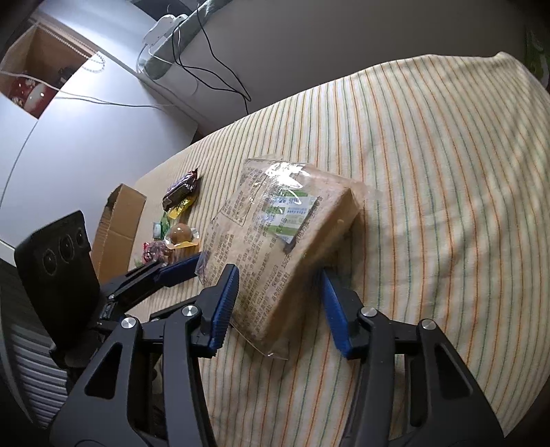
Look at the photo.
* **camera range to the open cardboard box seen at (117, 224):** 324 mm
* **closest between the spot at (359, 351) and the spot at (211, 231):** the spot at (359, 351)
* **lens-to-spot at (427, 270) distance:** 94 mm
